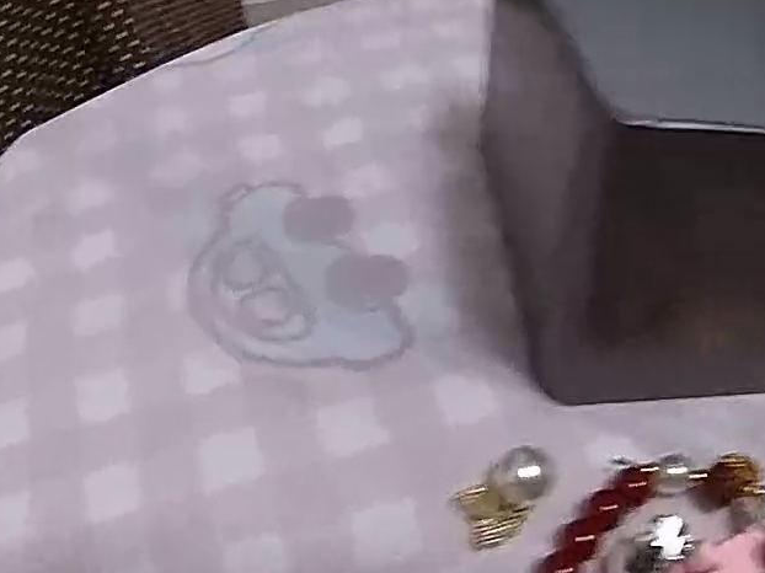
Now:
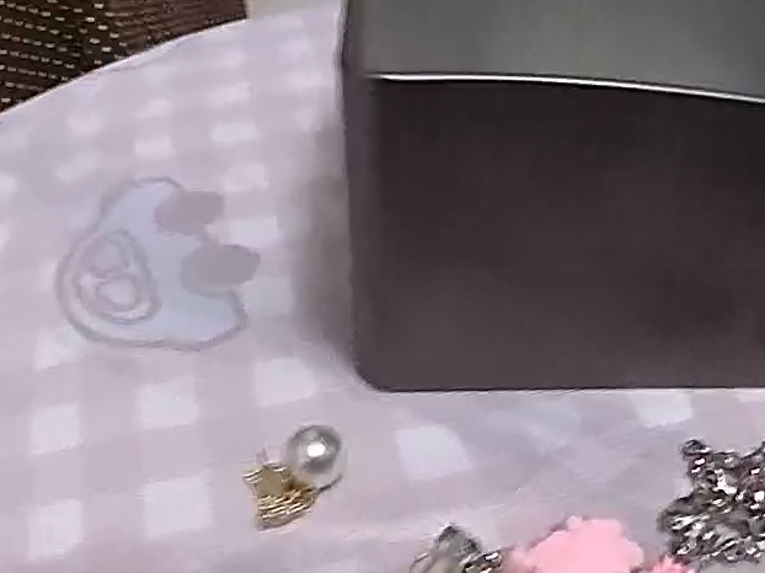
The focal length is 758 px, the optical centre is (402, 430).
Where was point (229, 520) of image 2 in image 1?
[441, 545]
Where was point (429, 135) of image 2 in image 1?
[669, 178]
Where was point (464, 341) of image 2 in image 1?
[648, 357]
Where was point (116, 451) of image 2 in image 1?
[305, 480]
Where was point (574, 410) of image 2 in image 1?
[734, 415]
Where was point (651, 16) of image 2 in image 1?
[756, 27]
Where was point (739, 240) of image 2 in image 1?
out of view
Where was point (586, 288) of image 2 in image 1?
[763, 309]
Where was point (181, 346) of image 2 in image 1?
[349, 364]
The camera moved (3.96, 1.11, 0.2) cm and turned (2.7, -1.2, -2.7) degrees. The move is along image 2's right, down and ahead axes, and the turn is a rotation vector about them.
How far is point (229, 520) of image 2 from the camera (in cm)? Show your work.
In image 1: (441, 545)
Lens distortion: small
Corrected for the turn = (441, 545) rotated by (-2.7, 1.2, 2.7) degrees = (451, 584)
Parallax in x = 451 − 229 = 222 px
Pixels from centre = 451 − 402 = 49 px
Depth = (focal length × move right − pixels from centre × move ahead) ÷ parallax = (758 × 3.96 − 49 × 0.2) ÷ 222 = (3001.68 − 9.8) ÷ 222 = 2991.88 ÷ 222 = 13.5 cm
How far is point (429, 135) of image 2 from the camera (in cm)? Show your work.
In image 1: (669, 178)
Lens distortion: too large to triangulate
Depth by eye ≈ 10.2 cm
